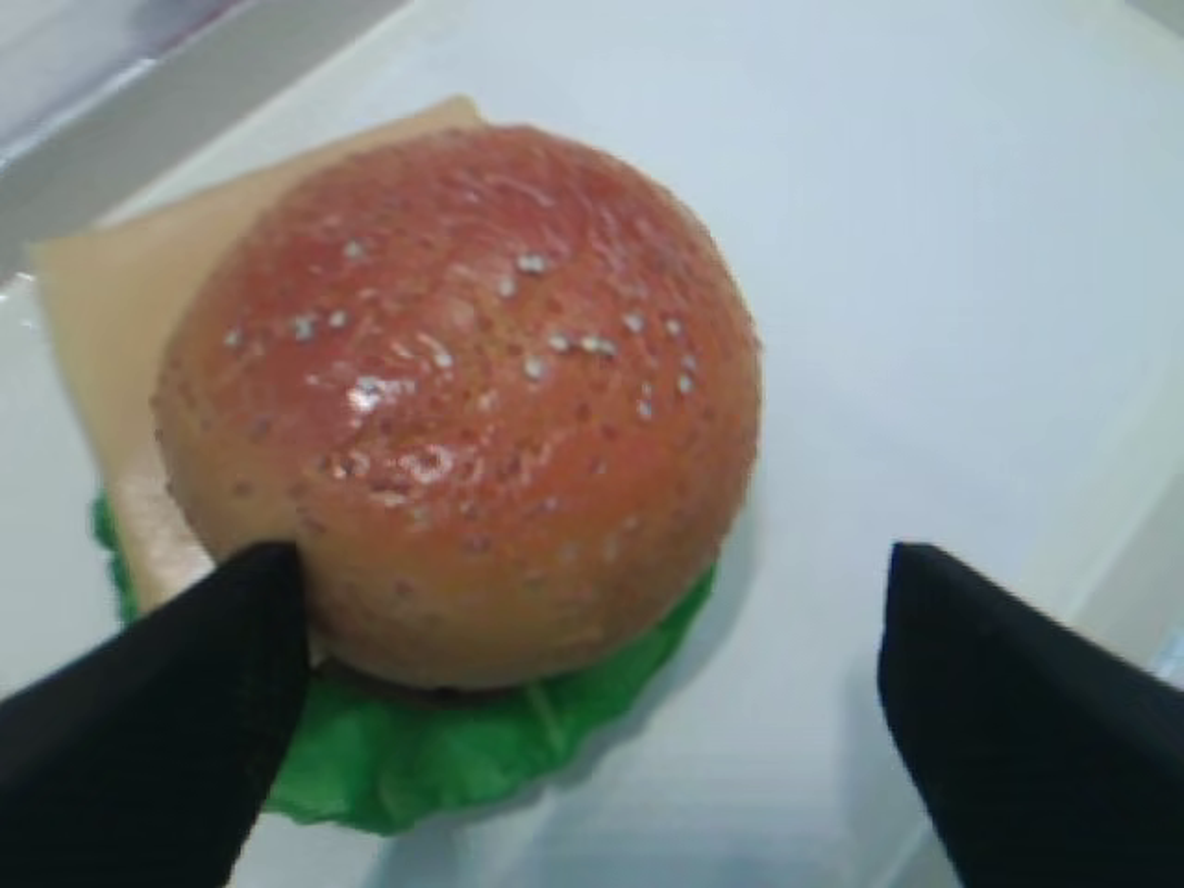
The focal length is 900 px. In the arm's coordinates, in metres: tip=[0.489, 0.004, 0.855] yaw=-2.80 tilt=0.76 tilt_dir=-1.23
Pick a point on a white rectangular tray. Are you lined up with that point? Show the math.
White rectangular tray: pixel (938, 195)
Going straight down, the gripper lands at: (594, 599)
Gap right in the picture ~ 0.089 m
Gap up in the picture ~ 0.118 m
Picture right, in the arm's axes = (cos(yaw), sin(yaw)) = (cos(-2.80), sin(-2.80)) = (-0.942, -0.335)
Picture up, in the arm's axes = (-sin(yaw), cos(yaw)) = (0.335, -0.942)
Move = gap right * picture right + gap up * picture up = 0.089 * (-0.942, -0.335) + 0.118 * (0.335, -0.942) = (-0.044, -0.141) m
New position = tip + move = (0.489, 0.004) + (-0.044, -0.141) = (0.445, -0.137) m
Length of the move = sqrt((-0.044)**2 + (-0.141)**2) = 0.148 m
Lined up (within 0.02 m)? 0.148 >= 0.02, so no
